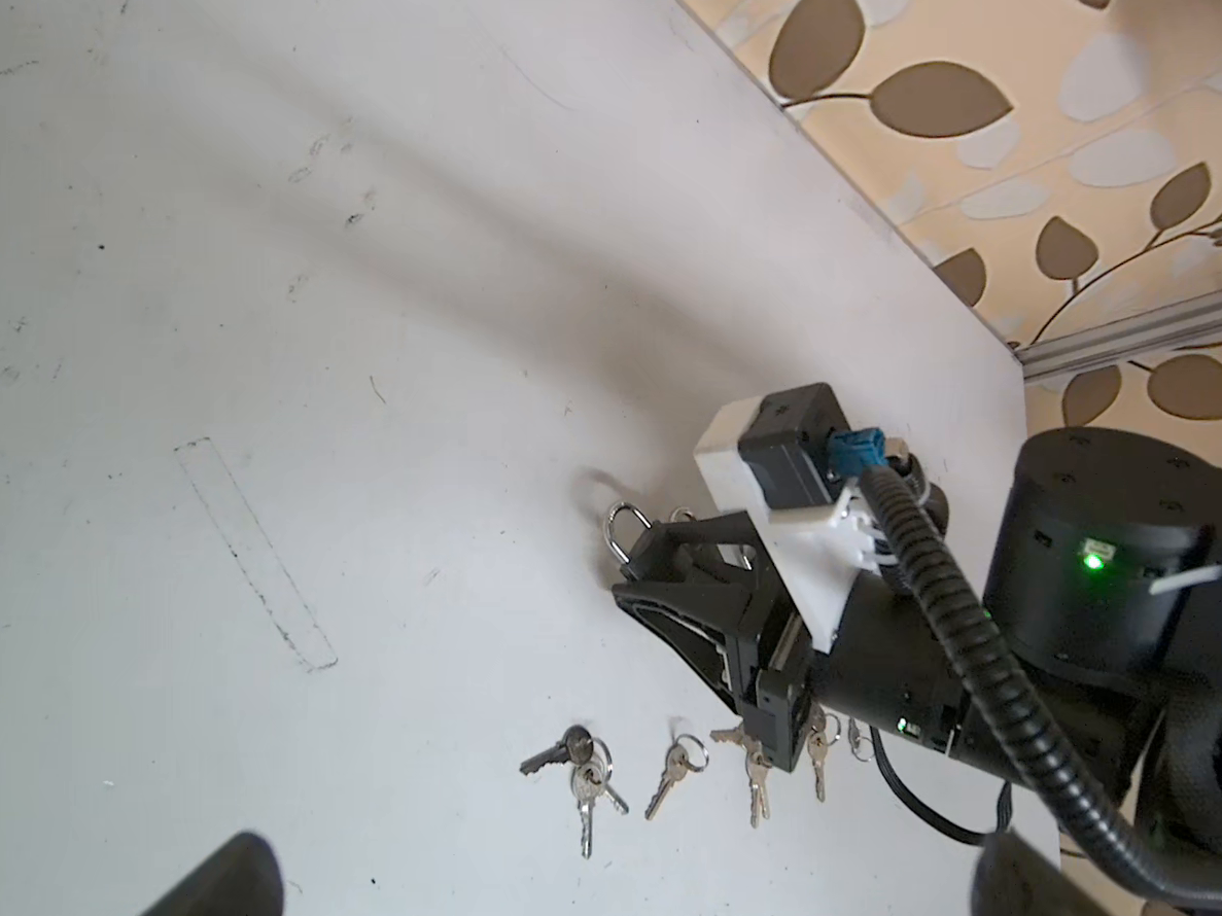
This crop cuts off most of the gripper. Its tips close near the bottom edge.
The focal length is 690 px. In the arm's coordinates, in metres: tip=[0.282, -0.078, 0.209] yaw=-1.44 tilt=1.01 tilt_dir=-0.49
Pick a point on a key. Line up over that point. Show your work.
Key: pixel (573, 748)
Spot straight below the gripper: (224, 775)
Gap right in the image ≈ 0.147 m
Gap up in the image ≈ 0.002 m
Image right, in the arm's axes = (cos(yaw), sin(yaw)) = (cos(-1.44), sin(-1.44)) = (0.130, -0.991)
Image up, in the arm's axes = (-sin(yaw), cos(yaw)) = (0.991, 0.130)
Move = gap right × image right + gap up × image up = 0.147 × (0.130, -0.991) + 0.002 × (0.991, 0.130) = (0.021, -0.145) m
New position = tip + move = (0.282, -0.078) + (0.021, -0.145) = (0.303, -0.223) m
Length of the move = √(0.021² + (-0.145)²) = 0.147 m
Lined up before moving (within 0.02 m)? 0.147 ≥ 0.02, so no
